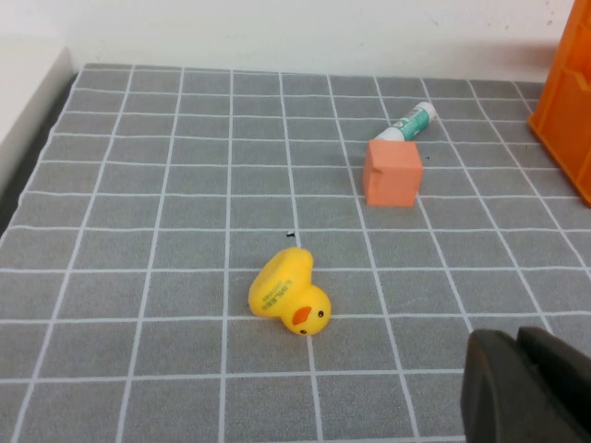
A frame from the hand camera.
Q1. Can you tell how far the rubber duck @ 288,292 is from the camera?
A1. Roughly 11.7 in

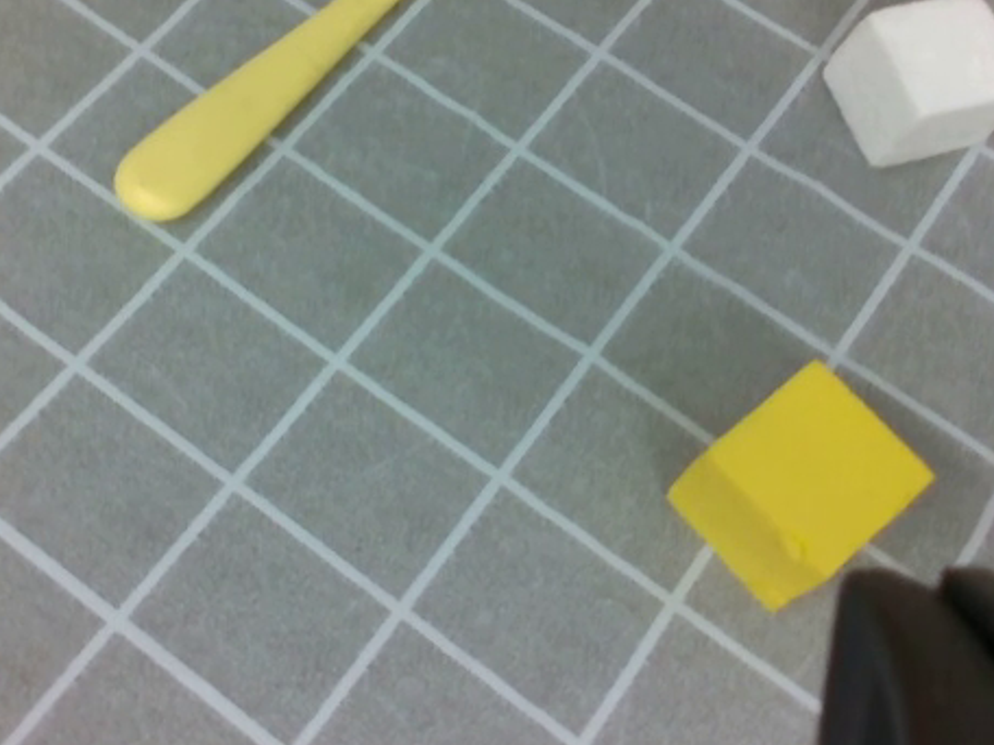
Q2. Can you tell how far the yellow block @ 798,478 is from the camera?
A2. Roughly 11.9 in

